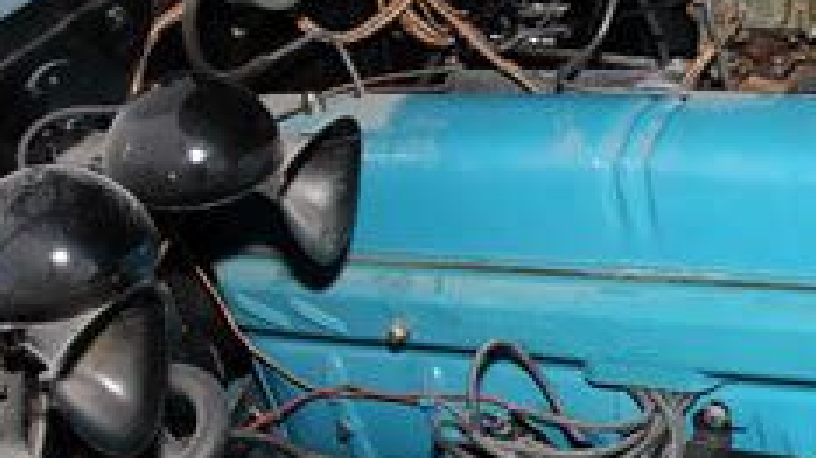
**The horn at (236, 162) to the wiring harness at (562, 445), how far? Tell me briefly.**
It comes to 0.32 metres.

**What's the depth of the turquoise valve cover at (761, 270) in this frame? Tell me briefly.**
Looks like 1.53 metres.

**distance camera the wiring harness at (562, 445)
Tell me briefly.**
Depth: 1.60 metres.

